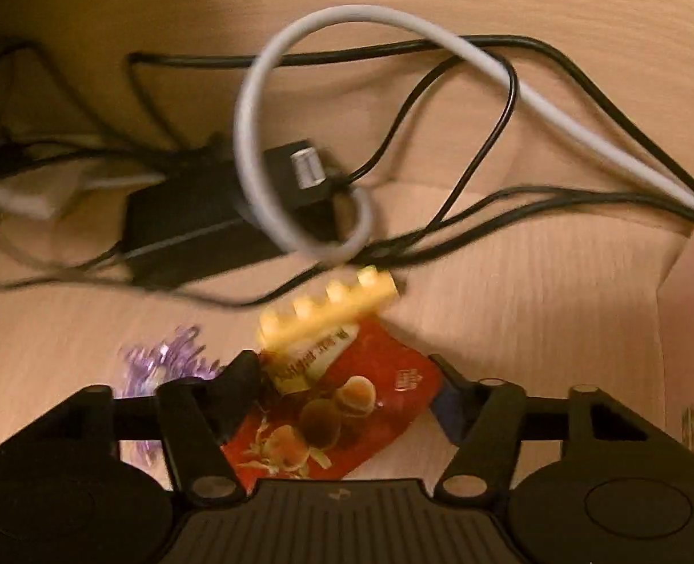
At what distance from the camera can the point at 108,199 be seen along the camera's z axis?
26.9 cm

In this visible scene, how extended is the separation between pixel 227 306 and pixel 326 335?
71 mm

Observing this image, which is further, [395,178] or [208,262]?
[395,178]

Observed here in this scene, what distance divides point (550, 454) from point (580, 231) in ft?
0.417

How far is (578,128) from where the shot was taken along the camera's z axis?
0.526 feet

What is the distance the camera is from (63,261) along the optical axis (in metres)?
0.239

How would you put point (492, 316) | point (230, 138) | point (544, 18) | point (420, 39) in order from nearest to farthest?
1. point (544, 18)
2. point (420, 39)
3. point (492, 316)
4. point (230, 138)

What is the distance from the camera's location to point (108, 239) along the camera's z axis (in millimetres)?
244

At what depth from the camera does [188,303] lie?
209 millimetres

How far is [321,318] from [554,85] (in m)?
0.144

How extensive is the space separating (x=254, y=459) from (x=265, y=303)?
97 millimetres

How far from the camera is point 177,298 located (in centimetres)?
21.2

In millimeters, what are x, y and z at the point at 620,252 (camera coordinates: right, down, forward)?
(146, -14, 199)

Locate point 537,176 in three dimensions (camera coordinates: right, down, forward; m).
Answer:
(0.102, -0.055, 0.211)

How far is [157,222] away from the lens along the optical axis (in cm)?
20.6

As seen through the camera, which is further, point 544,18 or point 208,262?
point 208,262

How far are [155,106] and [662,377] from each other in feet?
1.056

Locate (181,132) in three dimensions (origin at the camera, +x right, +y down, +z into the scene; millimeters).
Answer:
(-107, -96, 255)

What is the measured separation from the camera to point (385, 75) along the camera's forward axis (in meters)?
0.190

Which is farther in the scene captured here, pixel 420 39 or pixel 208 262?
pixel 208 262

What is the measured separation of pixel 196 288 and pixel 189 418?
142mm

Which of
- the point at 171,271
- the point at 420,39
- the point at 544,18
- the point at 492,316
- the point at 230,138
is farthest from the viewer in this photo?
the point at 230,138

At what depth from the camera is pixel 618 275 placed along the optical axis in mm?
191
